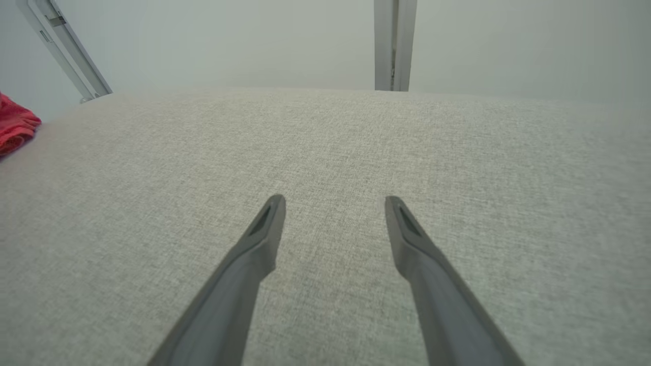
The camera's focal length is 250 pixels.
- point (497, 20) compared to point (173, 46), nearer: point (497, 20)
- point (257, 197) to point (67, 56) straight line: 109 cm
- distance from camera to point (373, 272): 12 cm
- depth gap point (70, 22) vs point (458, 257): 62 cm
